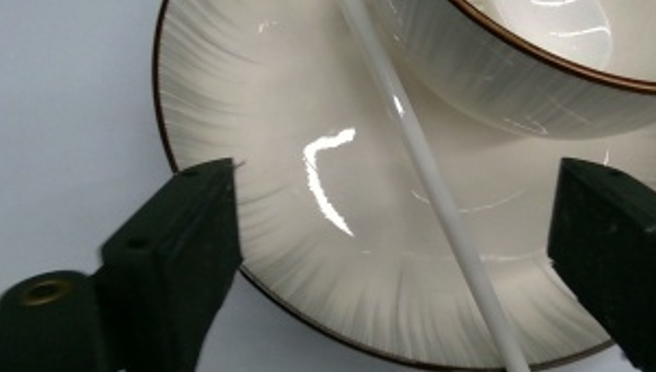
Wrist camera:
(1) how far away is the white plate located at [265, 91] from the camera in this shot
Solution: Estimated at 6.2 inches.
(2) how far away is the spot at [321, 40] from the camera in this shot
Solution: Estimated at 6.6 inches.
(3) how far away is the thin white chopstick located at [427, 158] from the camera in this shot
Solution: Estimated at 5.7 inches.
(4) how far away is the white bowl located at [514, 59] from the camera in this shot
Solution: Estimated at 3.8 inches.
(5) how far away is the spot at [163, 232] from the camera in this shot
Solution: Estimated at 2.9 inches.
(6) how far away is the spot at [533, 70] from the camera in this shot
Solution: Estimated at 3.7 inches.
